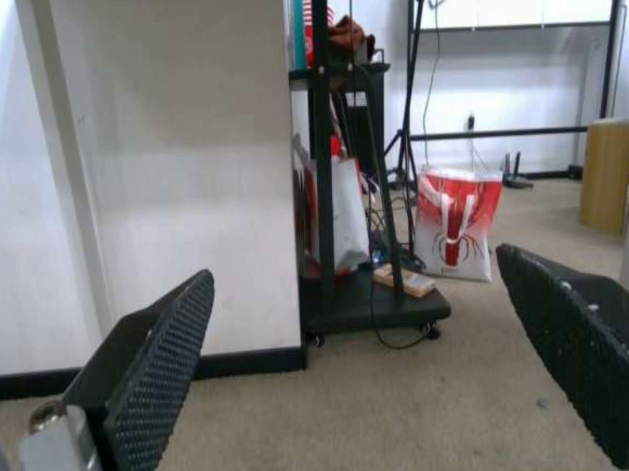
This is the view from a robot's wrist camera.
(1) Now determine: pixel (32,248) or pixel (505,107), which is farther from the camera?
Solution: Pixel (505,107).
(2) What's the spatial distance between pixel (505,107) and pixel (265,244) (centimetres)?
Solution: Approx. 281.4 cm.
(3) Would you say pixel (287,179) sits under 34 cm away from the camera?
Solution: No.
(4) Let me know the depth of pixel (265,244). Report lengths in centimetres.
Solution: Approx. 83.7 cm.
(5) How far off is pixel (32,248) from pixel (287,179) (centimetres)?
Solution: Approx. 59.7 cm.
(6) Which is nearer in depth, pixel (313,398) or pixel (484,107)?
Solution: Pixel (313,398).
